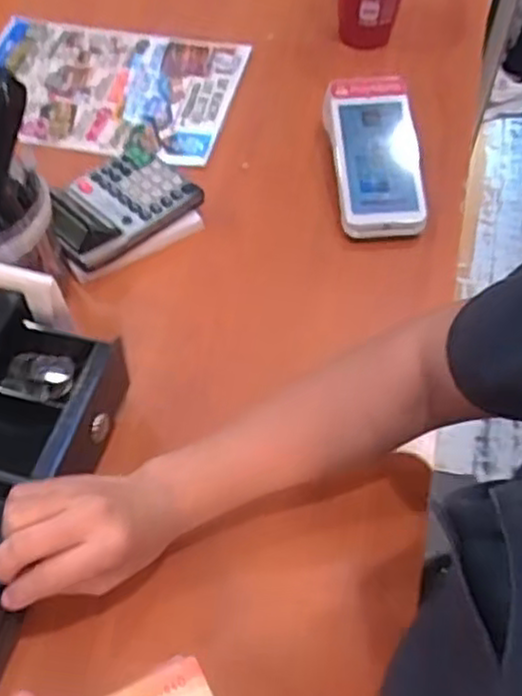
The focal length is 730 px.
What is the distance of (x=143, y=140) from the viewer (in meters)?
0.770

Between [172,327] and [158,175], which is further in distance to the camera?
[158,175]

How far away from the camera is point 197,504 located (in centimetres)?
44.8

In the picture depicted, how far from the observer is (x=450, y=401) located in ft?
1.503

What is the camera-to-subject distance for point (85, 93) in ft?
2.670

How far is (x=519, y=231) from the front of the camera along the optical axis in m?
1.957

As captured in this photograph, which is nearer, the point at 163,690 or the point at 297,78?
the point at 163,690

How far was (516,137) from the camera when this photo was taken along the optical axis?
7.126 ft

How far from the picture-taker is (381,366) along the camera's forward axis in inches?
18.06

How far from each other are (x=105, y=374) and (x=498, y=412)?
263 millimetres

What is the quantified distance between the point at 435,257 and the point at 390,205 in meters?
0.063

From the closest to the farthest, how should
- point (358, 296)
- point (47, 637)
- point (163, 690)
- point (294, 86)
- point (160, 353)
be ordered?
point (163, 690) < point (47, 637) < point (160, 353) < point (358, 296) < point (294, 86)

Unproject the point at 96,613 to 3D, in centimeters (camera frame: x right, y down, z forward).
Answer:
(-11.2, 18.1, 47.1)

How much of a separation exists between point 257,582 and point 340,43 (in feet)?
2.054

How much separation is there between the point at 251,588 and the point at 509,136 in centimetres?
196.6

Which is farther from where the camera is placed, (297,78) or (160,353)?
(297,78)

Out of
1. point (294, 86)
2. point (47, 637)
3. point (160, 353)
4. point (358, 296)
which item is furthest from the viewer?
point (294, 86)

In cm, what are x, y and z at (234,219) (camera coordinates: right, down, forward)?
(-2.6, -11.7, 70.6)

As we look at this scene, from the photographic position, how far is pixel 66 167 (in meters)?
0.777

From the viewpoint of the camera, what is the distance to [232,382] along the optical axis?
61.8 centimetres

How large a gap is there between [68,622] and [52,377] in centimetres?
17.5

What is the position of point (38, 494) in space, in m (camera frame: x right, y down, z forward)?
(-0.128, 0.084, 0.402)

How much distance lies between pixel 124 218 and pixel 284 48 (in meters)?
0.344
